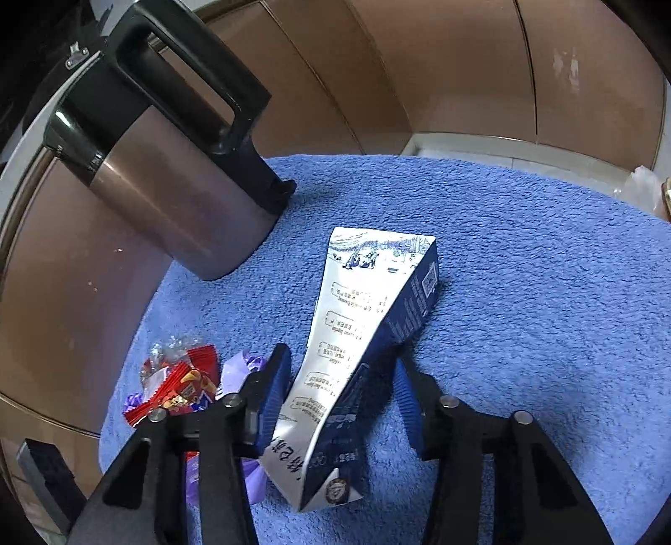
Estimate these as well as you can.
Tell me which of the red snack bag at (175, 386) and the towel at (544, 293) sits nearer to the lens.
the towel
depth of pixel (226, 320) relative to pixel (392, 223), how much more
1.4 inches
ok so pixel (201, 339) and pixel (167, 339), which one is further away from the camera in this shot
pixel (167, 339)
Taking depth into account, what's the distance between the towel at (544, 293) and the red snack bag at (175, 386)?
8.0 inches
Please determine how far apart pixel (226, 320) and pixel (201, 339) are.
1.4 inches
What's the depth to pixel (397, 497)?
3.4 inches
How far off is pixel (206, 429) from whoever took this picture?
2.4 inches
